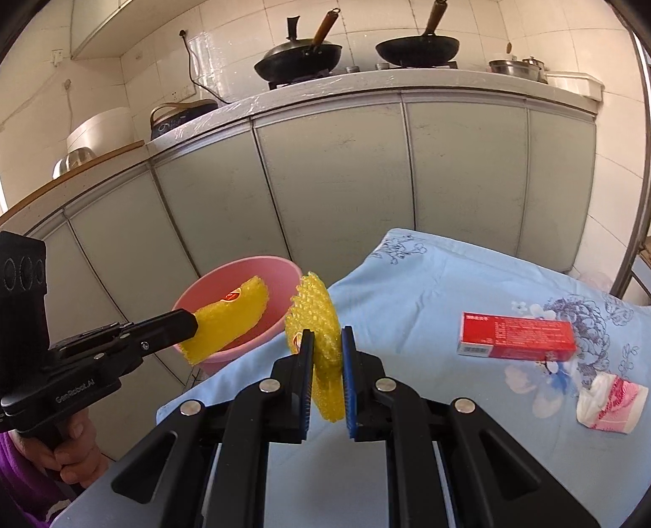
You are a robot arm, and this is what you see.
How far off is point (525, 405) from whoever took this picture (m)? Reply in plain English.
The camera sees point (525, 405) at a depth of 0.154 meters.
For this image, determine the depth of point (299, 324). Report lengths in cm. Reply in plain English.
The camera is separated from point (299, 324) by 14.6 centimeters.
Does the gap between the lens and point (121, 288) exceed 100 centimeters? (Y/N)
N.
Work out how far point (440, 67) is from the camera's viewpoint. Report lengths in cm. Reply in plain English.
Point (440, 67) sits 62.8 centimeters from the camera.
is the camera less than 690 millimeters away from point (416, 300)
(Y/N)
Y.
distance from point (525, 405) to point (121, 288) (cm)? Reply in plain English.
The estimated distance from point (121, 288) to point (525, 405) is 81.6 centimeters.
